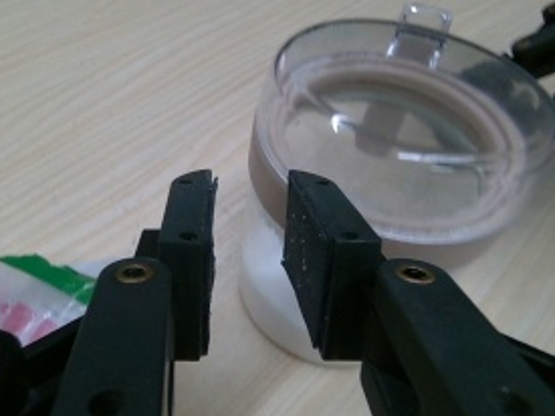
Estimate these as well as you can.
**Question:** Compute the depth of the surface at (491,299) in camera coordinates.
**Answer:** 0.211 meters

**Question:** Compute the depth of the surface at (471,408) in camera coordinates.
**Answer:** 0.052 meters

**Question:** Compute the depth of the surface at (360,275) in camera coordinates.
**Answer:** 0.083 meters

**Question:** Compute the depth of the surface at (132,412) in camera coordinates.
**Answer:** 0.047 meters

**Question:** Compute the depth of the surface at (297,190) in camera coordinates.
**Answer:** 0.104 meters

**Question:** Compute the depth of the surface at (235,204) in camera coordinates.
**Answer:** 0.227 meters

